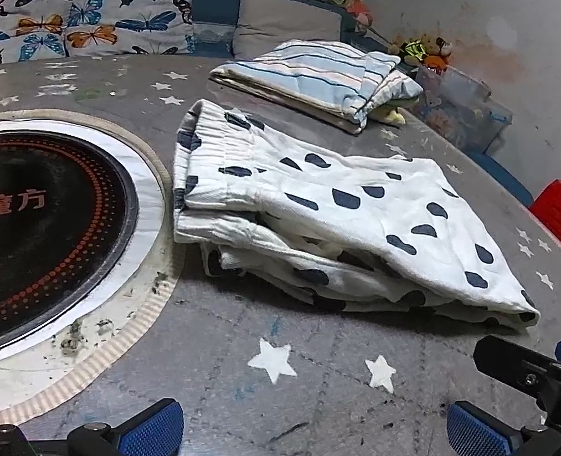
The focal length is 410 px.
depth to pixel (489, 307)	9 inches
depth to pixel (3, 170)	10 inches
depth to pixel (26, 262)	7 inches
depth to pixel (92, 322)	7 inches
